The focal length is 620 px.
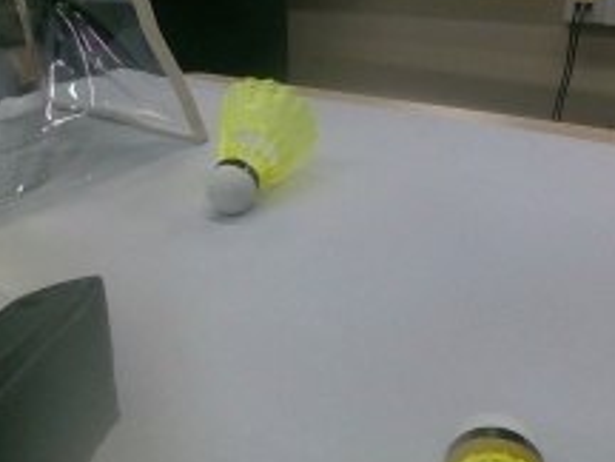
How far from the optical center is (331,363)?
0.734 ft

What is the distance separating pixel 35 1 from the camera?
0.376 metres

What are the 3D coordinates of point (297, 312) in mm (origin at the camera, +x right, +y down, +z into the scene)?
(-4, 34, 256)

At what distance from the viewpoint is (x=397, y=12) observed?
5.475 ft

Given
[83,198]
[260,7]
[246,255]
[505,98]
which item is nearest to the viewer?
[246,255]

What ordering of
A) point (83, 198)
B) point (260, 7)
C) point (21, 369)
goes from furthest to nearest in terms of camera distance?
point (260, 7), point (83, 198), point (21, 369)

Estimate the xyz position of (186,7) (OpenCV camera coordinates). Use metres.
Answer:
(-0.235, -0.439, 1.254)

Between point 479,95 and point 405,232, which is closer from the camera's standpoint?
point 405,232

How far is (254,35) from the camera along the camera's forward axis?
4.506ft

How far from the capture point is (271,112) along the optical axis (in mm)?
363

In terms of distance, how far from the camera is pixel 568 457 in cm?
17.6

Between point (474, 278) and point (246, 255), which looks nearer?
point (474, 278)

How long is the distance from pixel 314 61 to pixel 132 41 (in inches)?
59.87

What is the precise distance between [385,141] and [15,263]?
9.86 inches

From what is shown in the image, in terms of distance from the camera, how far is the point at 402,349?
22.8cm

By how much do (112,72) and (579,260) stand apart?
0.313m

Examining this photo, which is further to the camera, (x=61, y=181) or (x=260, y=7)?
(x=260, y=7)

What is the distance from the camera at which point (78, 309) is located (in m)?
0.076

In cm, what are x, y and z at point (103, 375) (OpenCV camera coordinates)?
(-2.7, 1.9, 8.3)

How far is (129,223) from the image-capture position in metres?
0.342

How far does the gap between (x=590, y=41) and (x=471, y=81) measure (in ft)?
1.029

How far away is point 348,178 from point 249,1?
107.1cm

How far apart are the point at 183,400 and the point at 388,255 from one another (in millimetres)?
124
